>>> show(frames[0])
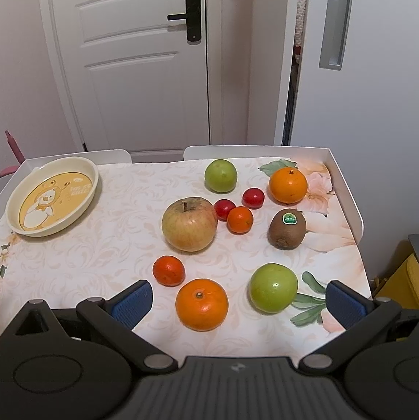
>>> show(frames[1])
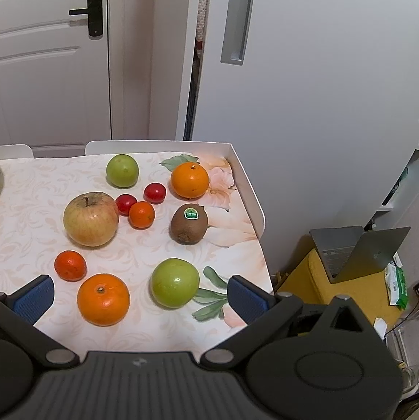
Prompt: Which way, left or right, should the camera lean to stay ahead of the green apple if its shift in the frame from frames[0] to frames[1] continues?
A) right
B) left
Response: B

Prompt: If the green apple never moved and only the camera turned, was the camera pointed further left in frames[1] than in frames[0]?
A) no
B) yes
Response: A

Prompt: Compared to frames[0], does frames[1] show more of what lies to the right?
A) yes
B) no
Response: A

